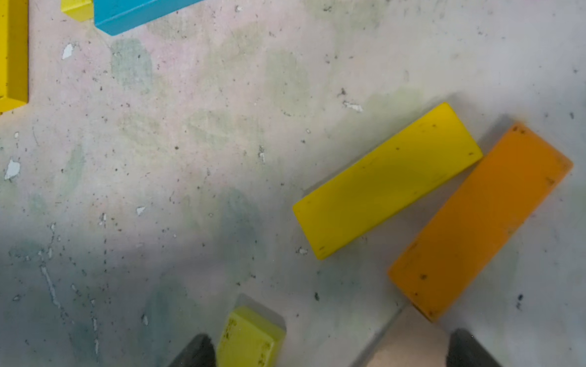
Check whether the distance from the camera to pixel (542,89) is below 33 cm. yes
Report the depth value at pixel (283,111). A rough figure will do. roughly 20 cm
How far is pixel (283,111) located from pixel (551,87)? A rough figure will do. roughly 14 cm
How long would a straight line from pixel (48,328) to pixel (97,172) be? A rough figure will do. roughly 10 cm
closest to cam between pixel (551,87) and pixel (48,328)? pixel (551,87)
